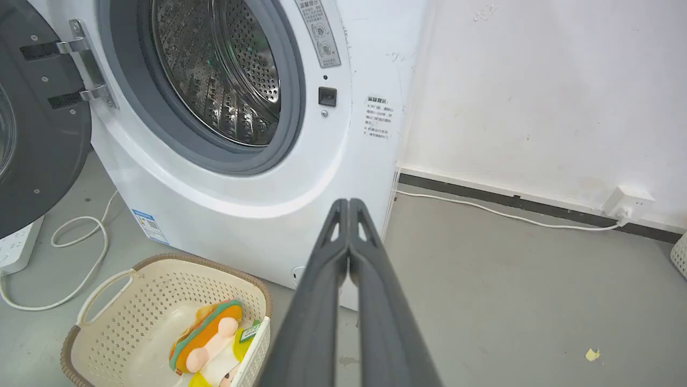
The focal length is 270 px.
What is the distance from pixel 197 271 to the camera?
527 mm

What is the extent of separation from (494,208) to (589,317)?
0.374 metres

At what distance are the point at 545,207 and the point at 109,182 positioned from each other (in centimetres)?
150.6

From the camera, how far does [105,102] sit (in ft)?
1.480

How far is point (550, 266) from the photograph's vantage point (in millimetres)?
707

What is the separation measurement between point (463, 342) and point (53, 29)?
3.046ft

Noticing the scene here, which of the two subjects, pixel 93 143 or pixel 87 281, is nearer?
pixel 93 143

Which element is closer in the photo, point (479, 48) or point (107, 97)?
point (107, 97)

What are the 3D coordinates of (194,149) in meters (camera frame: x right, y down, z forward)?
(-0.265, -0.074, 0.470)

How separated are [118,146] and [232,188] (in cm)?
24.0

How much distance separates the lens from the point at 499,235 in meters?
0.789

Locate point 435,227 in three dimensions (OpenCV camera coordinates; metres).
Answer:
(0.289, 0.114, 0.810)

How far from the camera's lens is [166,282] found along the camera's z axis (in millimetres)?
548

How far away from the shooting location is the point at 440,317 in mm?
598

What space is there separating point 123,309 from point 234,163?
35.9 cm

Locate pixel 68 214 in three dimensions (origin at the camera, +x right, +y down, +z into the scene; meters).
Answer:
(-0.875, 0.078, 0.808)

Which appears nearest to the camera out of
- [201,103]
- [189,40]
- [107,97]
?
[107,97]

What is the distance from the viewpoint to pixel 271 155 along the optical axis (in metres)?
0.403

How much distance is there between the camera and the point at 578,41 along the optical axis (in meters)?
0.582

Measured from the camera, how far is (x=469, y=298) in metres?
0.637

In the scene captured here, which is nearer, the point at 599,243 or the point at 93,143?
the point at 93,143

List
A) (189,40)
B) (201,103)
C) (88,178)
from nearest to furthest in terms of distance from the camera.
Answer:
1. (189,40)
2. (201,103)
3. (88,178)

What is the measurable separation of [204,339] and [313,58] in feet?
1.629
